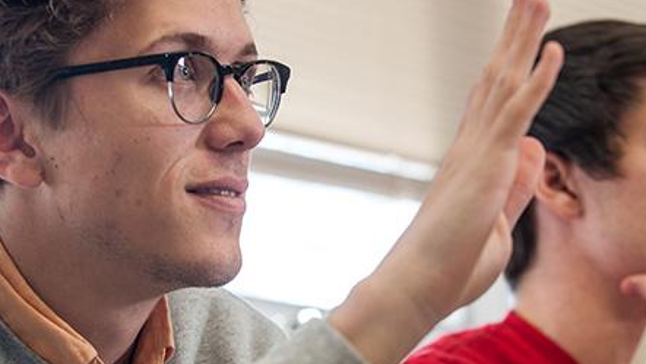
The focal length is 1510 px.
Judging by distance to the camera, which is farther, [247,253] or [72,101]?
[247,253]

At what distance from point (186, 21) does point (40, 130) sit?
16cm

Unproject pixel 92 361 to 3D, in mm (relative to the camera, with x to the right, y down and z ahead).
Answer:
(-195, 152, 1285)

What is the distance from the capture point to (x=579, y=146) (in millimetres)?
2148

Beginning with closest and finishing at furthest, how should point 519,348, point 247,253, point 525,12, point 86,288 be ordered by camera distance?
point 525,12
point 86,288
point 519,348
point 247,253

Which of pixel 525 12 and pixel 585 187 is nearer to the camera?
pixel 525 12

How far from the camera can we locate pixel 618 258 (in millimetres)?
2120

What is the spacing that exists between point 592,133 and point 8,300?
110 centimetres

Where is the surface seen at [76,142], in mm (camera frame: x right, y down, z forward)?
(-216, -34, 1339)

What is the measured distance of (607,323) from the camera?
208 centimetres

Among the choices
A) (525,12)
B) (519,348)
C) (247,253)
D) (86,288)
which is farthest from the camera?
(247,253)

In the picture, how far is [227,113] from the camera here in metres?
1.34

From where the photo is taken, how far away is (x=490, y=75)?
105cm

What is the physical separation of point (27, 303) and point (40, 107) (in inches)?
7.7

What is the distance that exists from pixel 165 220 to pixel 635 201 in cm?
99

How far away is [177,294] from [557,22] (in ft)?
5.40

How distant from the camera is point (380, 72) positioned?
8.71 ft

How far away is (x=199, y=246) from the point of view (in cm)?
129

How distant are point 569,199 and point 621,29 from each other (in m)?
0.27

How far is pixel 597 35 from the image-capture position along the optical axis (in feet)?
7.30

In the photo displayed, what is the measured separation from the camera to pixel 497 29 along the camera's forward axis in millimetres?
2861

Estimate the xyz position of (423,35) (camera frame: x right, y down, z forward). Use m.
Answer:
(0.18, -0.26, 2.74)

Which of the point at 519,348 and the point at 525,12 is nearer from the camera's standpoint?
the point at 525,12
